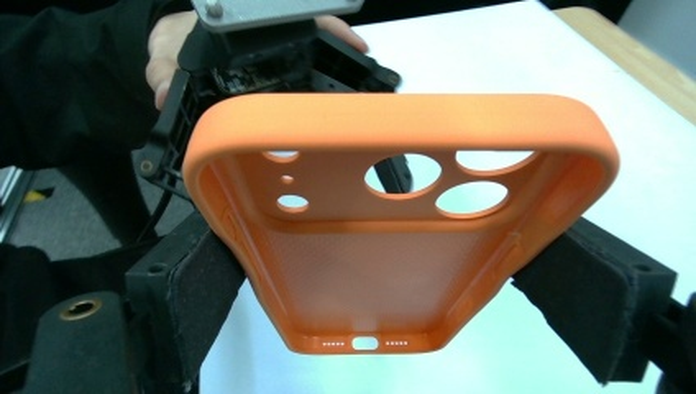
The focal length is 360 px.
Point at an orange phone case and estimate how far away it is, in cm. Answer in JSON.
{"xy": [394, 230], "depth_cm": 8.4}
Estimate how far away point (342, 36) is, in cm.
20.0
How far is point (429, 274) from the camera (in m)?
0.104
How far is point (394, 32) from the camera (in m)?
0.506
